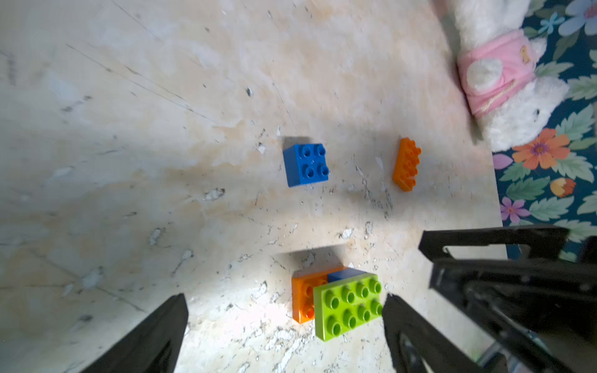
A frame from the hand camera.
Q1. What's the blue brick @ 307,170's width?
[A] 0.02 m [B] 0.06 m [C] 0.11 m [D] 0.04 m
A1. [D] 0.04 m

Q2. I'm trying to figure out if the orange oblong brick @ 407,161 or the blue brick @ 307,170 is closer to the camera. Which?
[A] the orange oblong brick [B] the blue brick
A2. [B] the blue brick

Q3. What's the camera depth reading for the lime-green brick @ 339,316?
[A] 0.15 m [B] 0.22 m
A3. [A] 0.15 m

